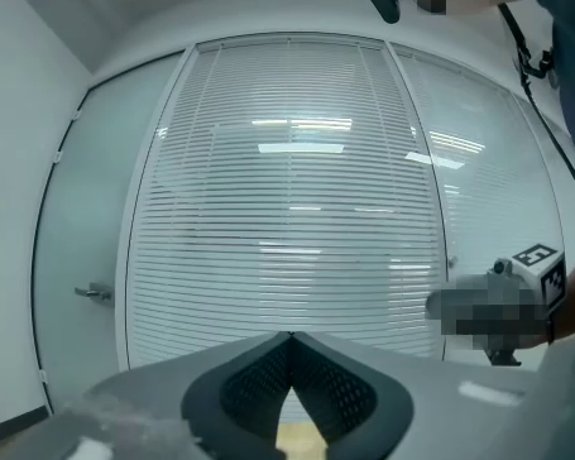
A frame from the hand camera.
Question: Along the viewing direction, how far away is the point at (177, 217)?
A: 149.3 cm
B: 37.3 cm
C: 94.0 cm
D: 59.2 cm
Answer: D: 59.2 cm

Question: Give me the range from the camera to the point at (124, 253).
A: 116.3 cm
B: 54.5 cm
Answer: B: 54.5 cm

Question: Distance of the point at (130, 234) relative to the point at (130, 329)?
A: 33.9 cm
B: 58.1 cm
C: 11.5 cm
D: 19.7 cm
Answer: A: 33.9 cm

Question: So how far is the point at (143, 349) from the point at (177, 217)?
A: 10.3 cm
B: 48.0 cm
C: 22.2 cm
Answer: B: 48.0 cm

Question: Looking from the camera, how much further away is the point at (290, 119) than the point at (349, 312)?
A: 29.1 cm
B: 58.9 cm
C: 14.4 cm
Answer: C: 14.4 cm

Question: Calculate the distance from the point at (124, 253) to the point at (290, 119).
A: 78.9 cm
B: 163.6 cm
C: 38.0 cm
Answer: A: 78.9 cm

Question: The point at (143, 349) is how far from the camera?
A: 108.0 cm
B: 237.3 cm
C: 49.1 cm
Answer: C: 49.1 cm

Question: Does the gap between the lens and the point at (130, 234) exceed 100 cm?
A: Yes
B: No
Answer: B: No

